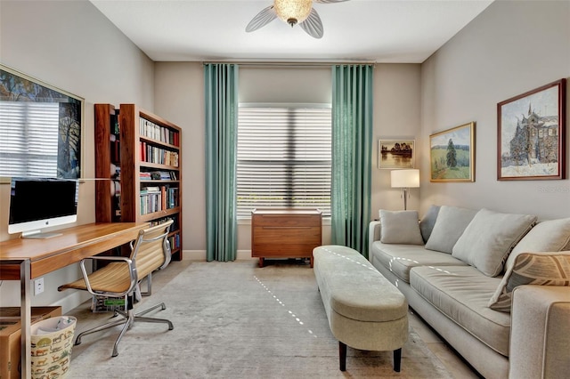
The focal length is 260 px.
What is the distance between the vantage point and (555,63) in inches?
81.0

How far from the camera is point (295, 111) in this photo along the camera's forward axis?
4.12 m

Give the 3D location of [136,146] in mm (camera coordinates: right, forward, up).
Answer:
(-1577, 2807, 459)

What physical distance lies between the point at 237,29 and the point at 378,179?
112 inches

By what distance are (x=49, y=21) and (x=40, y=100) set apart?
2.30 feet

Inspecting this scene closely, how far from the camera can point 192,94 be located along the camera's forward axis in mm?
4059

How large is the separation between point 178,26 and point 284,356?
3.55 meters

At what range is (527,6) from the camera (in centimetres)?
228

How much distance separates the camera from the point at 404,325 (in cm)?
162

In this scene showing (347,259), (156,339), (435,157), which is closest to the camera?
(156,339)

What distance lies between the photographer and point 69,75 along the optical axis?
2432 millimetres

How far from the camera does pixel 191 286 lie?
303 cm

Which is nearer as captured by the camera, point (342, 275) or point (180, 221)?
point (342, 275)

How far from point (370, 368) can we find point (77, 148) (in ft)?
9.97

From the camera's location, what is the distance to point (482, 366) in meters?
1.51

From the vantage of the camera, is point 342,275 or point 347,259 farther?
point 347,259

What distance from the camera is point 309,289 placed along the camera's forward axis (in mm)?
2932

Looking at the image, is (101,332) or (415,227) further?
(415,227)

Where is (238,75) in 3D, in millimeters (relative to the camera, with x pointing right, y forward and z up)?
(-713, 4027, 1746)

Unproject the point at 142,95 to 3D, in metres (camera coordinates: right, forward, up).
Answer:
(-2.01, 3.74, 1.33)

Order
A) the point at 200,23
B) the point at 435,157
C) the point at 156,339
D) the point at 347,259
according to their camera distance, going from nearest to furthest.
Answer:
the point at 156,339
the point at 347,259
the point at 200,23
the point at 435,157

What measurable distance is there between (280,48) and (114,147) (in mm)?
2421

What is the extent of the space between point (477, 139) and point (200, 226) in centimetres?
382
